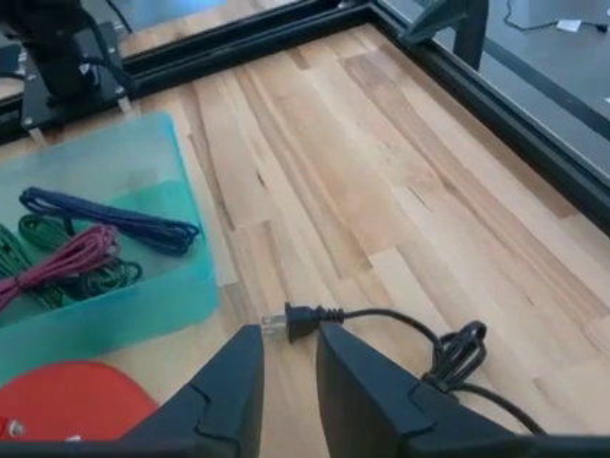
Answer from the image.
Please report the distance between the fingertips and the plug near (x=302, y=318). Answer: 19.6 cm away.
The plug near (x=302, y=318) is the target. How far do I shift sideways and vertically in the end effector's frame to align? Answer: The gripper should go 2.6 cm right and 8.4 cm down.
